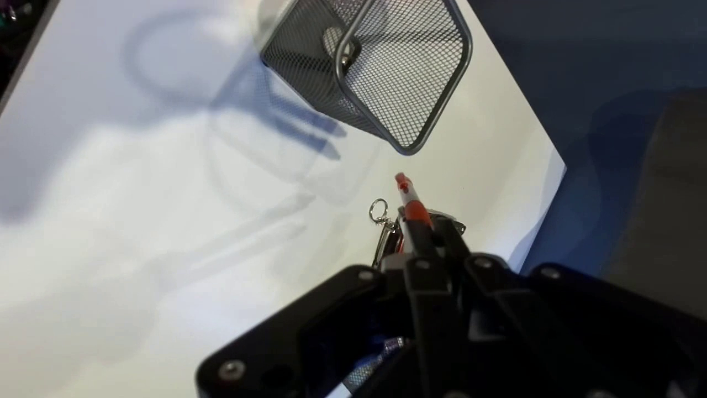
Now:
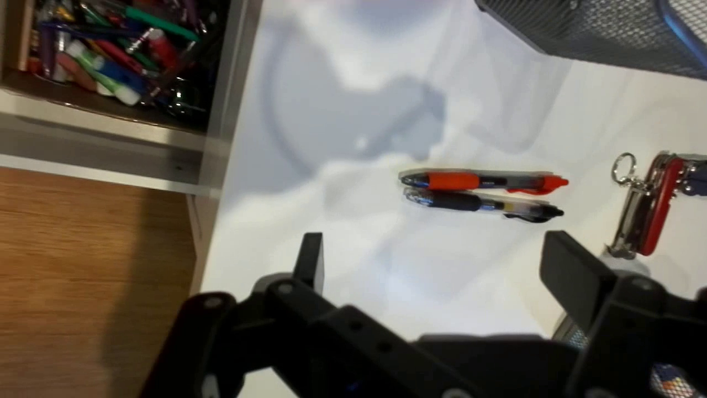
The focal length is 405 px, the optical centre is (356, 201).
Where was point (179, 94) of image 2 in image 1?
out of view
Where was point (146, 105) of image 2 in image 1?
out of view
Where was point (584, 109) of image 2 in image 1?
[347, 159]
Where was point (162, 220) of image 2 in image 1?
out of view
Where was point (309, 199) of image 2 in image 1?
[84, 189]
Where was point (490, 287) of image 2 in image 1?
[263, 296]
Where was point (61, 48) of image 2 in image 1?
out of view
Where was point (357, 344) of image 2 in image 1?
on the gripper
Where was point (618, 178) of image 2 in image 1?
[375, 217]
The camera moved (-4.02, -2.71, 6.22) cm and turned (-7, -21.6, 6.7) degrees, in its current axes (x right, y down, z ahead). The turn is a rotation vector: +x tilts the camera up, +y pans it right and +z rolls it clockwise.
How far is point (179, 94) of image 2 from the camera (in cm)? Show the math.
Match in image 1: out of view, so can't triangulate
Estimated depth: about 48.5 cm
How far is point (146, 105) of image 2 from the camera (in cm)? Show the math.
Match in image 1: out of view, so can't triangulate
Estimated depth: about 47.3 cm
